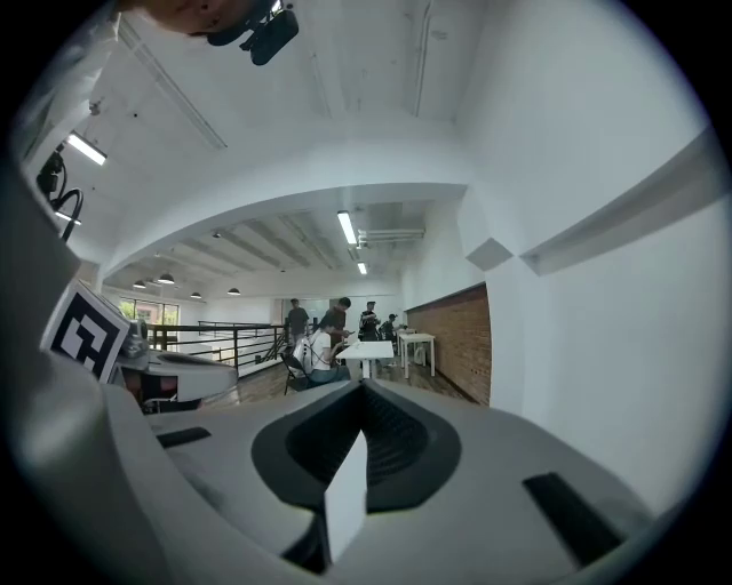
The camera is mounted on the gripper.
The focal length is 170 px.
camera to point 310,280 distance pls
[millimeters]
It's about 4934 millimeters away.

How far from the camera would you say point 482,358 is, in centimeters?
Depth: 147.3 centimeters.

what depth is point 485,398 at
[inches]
Somewhere near 51.6 inches.

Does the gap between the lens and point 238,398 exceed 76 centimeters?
yep

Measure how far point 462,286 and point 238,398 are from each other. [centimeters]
310.7 centimeters

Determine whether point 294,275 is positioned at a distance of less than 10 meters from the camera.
yep

